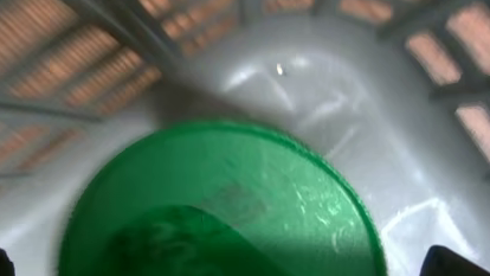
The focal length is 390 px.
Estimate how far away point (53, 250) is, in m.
0.17
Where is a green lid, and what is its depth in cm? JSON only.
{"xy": [220, 254], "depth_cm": 7.4}
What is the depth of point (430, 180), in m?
0.15
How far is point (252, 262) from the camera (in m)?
0.07
